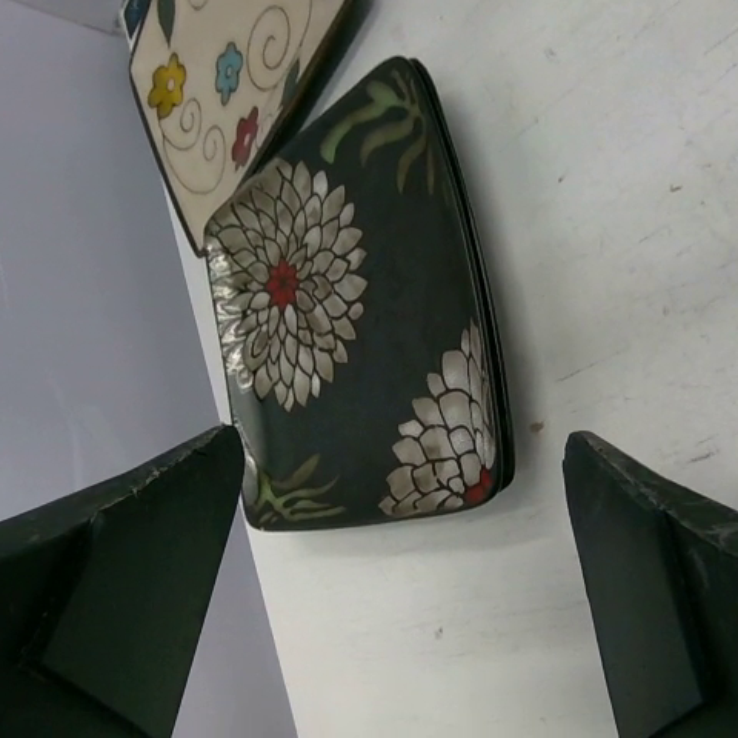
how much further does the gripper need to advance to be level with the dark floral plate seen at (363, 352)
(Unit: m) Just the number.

0.112

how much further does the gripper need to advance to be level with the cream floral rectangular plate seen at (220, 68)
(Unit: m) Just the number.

0.332

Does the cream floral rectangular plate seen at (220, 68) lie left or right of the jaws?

left

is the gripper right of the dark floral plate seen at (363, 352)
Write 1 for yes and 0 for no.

1

